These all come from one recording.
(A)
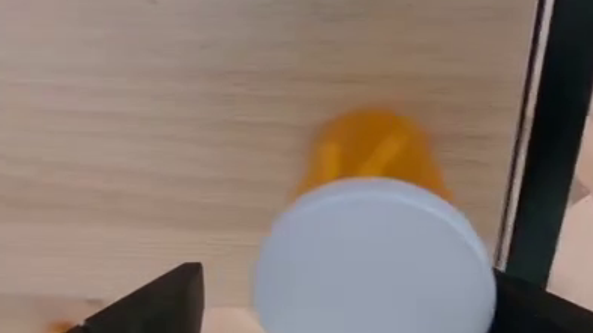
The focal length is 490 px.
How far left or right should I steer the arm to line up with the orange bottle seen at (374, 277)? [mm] right 4mm
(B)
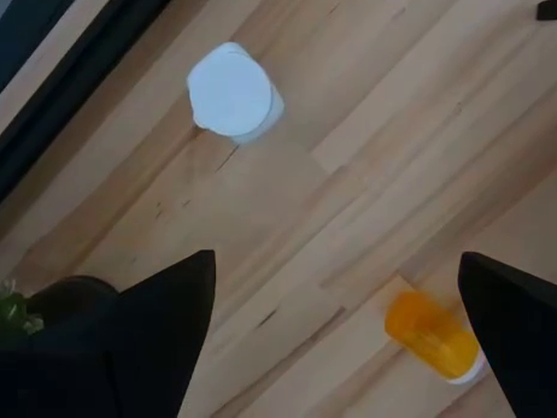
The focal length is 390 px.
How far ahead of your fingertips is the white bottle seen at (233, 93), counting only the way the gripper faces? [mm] about 94mm
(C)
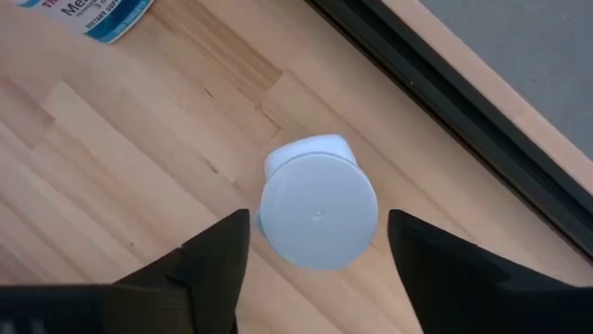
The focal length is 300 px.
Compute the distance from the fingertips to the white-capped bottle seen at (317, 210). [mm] about 12mm
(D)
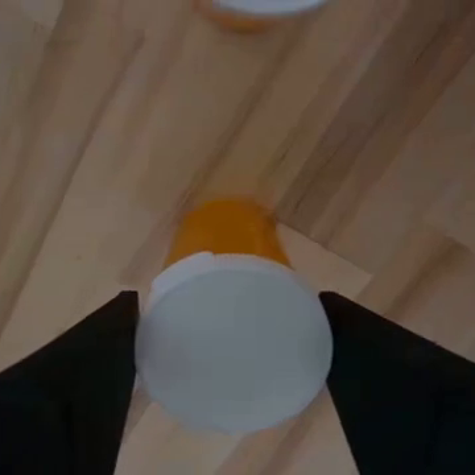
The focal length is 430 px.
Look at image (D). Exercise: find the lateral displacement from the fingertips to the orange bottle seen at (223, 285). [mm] left 4mm
